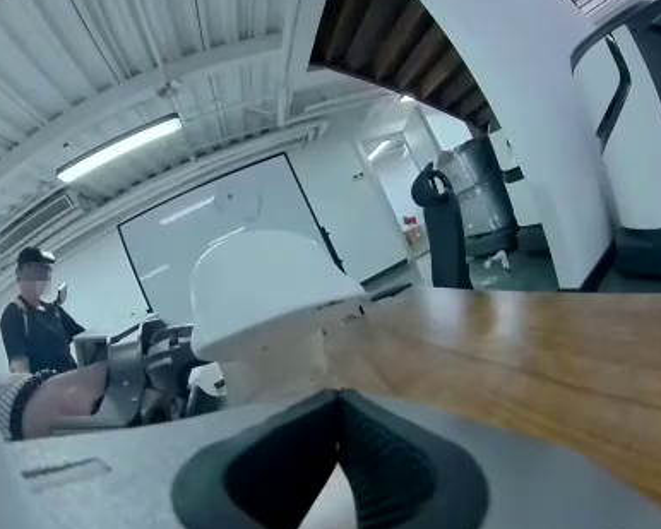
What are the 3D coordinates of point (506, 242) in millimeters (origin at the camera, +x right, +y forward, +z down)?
(1437, 1865, -181)

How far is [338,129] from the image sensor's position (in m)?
3.55

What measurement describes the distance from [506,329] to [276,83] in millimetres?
3010

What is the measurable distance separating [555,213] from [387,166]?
3.31 meters

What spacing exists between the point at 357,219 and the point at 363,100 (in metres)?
1.61

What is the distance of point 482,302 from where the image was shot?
541mm

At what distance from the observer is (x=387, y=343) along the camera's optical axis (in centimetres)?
58.8

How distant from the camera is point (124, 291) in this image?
278.4 cm

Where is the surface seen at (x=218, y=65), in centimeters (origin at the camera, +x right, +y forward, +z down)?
(-91.0, 168.3, -158.7)

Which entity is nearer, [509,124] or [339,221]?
[509,124]

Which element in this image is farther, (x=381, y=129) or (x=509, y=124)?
(x=381, y=129)

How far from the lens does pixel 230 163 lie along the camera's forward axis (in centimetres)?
309.2

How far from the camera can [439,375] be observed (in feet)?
1.24

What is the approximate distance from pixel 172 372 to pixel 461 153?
2.45 m

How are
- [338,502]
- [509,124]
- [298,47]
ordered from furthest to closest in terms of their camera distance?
[298,47]
[509,124]
[338,502]

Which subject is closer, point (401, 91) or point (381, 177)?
point (401, 91)

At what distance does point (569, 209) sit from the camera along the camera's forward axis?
2.717 ft

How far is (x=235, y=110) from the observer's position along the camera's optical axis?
8.506 ft

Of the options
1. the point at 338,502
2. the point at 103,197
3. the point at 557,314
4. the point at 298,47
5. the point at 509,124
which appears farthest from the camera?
the point at 103,197

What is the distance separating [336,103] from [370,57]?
831 mm

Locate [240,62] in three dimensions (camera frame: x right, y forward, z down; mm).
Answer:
(-753, 1755, -1662)

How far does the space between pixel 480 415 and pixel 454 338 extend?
0.696 ft

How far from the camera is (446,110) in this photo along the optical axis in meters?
2.48
